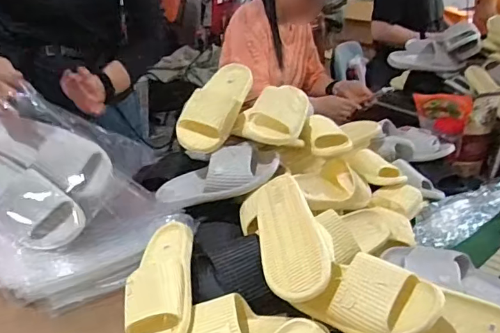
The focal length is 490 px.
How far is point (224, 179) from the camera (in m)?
0.942
